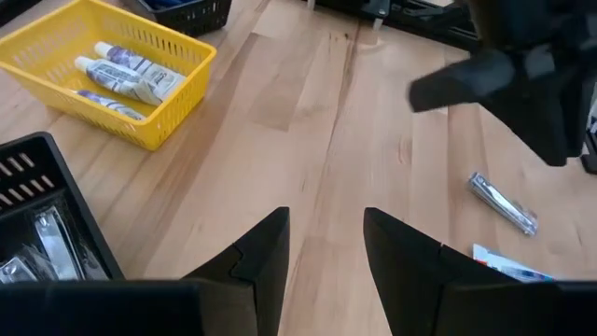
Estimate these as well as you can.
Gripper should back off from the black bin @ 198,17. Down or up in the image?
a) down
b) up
a) down
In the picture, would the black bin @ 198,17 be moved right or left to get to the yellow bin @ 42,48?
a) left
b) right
a) left
